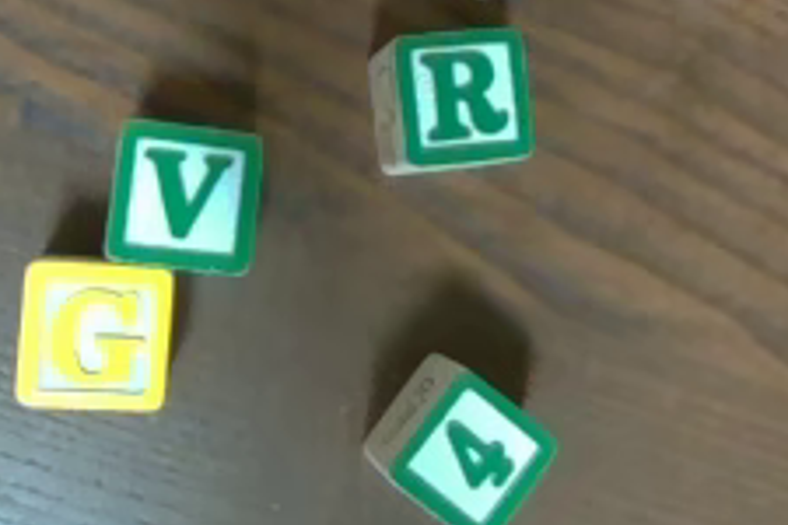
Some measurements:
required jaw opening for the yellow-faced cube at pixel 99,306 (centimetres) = 3.0
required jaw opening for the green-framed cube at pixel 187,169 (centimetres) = 3.1
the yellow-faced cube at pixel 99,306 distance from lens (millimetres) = 237
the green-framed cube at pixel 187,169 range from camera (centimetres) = 24.2
